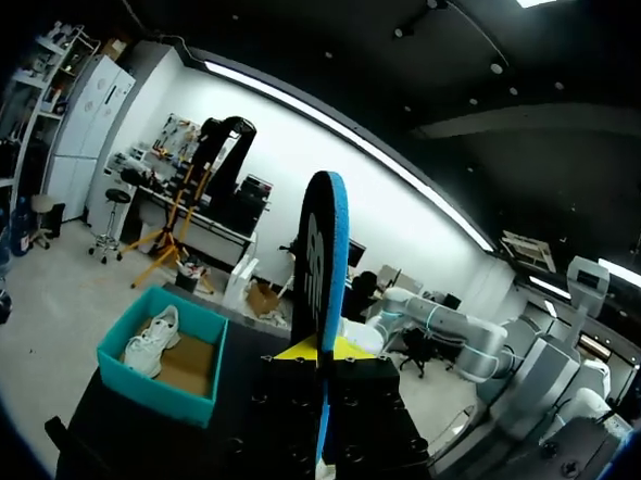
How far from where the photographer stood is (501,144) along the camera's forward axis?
209.8cm

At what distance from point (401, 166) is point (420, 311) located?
268.6 cm

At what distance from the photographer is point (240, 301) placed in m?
2.45

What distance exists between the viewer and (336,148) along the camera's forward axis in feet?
10.18

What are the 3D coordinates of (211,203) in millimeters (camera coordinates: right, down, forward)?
(-1067, -359, 2050)

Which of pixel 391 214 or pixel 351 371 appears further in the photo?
pixel 391 214

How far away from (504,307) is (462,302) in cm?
145.7

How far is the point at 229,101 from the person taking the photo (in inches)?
103.23

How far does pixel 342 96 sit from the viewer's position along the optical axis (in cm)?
260.1

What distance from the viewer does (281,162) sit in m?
2.96

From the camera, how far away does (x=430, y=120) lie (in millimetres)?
2270

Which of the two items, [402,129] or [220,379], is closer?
[220,379]

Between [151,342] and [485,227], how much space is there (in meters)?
4.81

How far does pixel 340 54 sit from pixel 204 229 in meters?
2.96

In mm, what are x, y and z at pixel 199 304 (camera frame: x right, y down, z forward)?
(-544, 284, 897)

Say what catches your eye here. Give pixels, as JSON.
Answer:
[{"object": "blue insole", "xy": [322, 252]}]

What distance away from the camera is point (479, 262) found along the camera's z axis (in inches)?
168.05

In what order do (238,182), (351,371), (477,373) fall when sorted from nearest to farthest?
(351,371)
(477,373)
(238,182)
